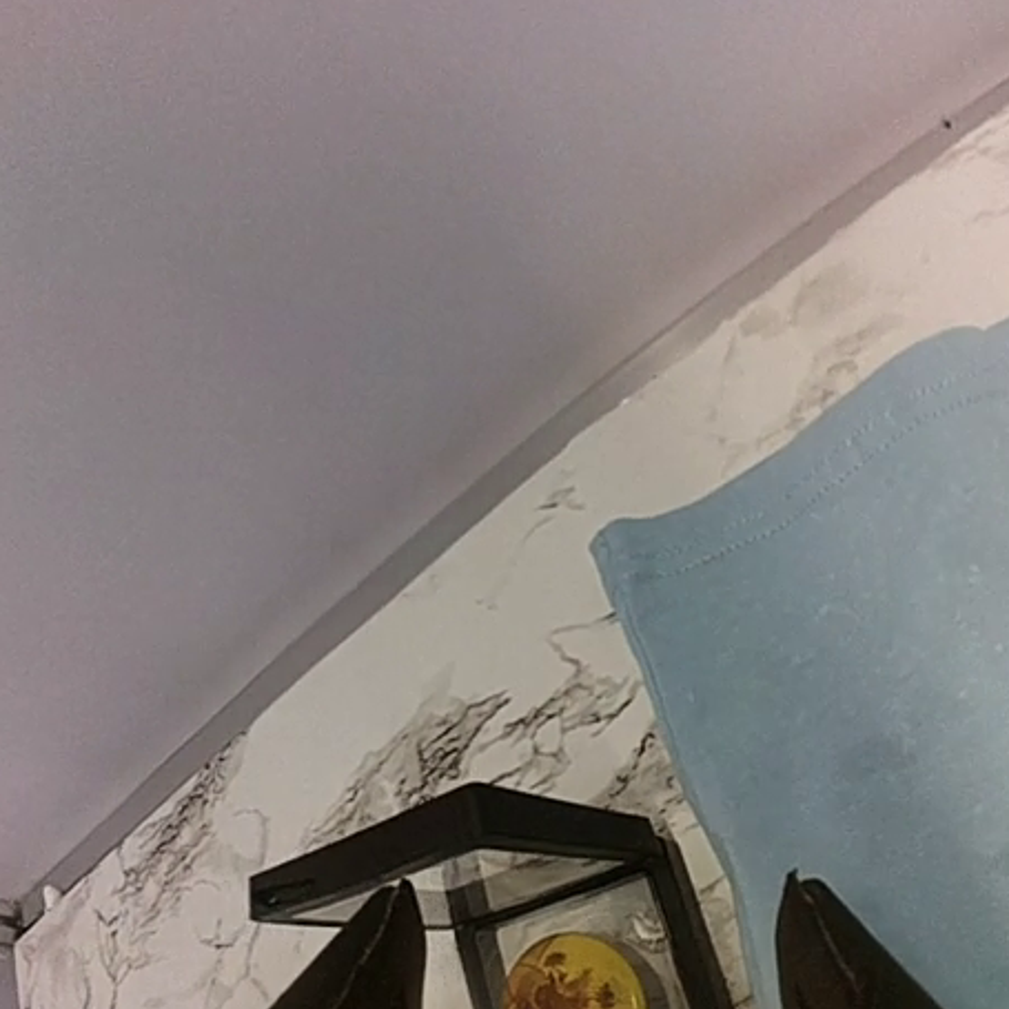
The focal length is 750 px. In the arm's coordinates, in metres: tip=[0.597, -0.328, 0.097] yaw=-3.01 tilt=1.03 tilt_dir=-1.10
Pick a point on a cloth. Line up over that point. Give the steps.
Cloth: at (965, 650)
Spot straight below the gripper: (779, 911)
Offset right in the image ≈ 0.053 m
Offset up in the image ≈ 0.056 m
Image right, in the arm's axes = (cos(yaw), sin(yaw)) = (cos(-3.01), sin(-3.01)) = (-0.991, -0.131)
Image up, in the arm's axes = (-sin(yaw), cos(yaw)) = (0.131, -0.991)
Move = offset right × image right + offset up × image up = 0.053 × (-0.991, -0.131) + 0.056 × (0.131, -0.991) = (-0.045, -0.062) m
Goal = tip + move = (0.597, -0.328) + (-0.045, -0.062) = (0.552, -0.390) m
Length of the move = √((-0.045)² + (-0.062)²) = 0.077 m
Lined up before the move (within 0.02 m)? 0.077 ≥ 0.02, so no
